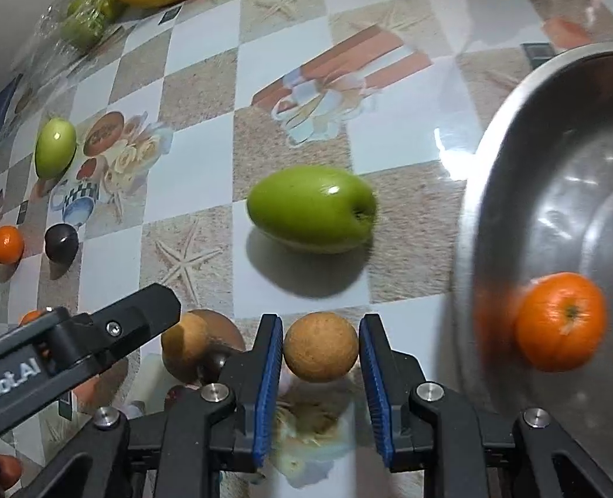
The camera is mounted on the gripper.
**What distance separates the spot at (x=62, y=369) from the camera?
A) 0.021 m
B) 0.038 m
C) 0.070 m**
C

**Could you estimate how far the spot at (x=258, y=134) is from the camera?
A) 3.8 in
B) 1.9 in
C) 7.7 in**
C

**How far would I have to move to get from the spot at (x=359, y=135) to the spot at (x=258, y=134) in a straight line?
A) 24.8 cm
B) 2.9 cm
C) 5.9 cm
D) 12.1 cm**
C

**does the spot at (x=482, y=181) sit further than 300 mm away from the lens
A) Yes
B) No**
B

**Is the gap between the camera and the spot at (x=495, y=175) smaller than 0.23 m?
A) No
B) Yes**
B

